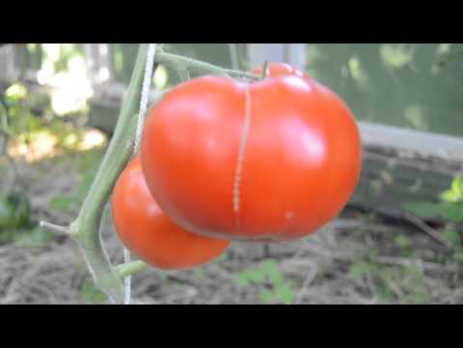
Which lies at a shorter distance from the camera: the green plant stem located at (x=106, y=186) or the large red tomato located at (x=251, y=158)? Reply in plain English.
It looks like the large red tomato is nearer.
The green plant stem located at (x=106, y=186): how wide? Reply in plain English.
I'd say 0.9 centimeters.
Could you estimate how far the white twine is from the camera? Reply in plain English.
Approximately 42.6 centimeters.
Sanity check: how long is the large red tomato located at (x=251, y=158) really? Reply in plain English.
It's 8.6 centimeters long.
